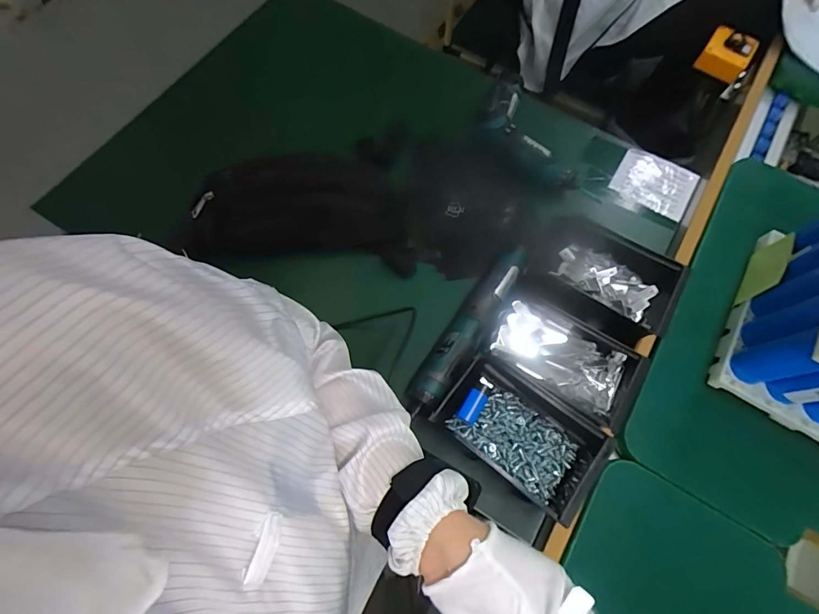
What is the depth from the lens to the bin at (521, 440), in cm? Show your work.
Opposite edges: (455, 383), (593, 487)
Real span parallel to the image plane: about 19.2 cm
Apparent span = sqrt((593 - 455)^2 + (487 - 383)^2) = 173 px
Focal length: about 420 px
Depth = focal length * real span / apparent span = 420 * 19.2 / 173 = 46.6 cm
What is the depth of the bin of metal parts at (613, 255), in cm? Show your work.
Opposite edges: (526, 245), (670, 317)
Real span parallel to the image plane: about 21.2 cm
Apparent span = sqrt((670 - 526)^2 + (317 - 245)^2) = 161 px
Depth = focal length * real span / apparent span = 420 * 21.2 / 161 = 55.3 cm
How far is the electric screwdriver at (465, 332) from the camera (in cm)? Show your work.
Opposite edges: (521, 247), (410, 414)
Real span parallel to the image plane: about 25.9 cm
Apparent span = sqrt((521 - 410)^2 + (414 - 247)^2) = 201 px
Depth = focal length * real span / apparent span = 420 * 25.9 / 201 = 54.1 cm
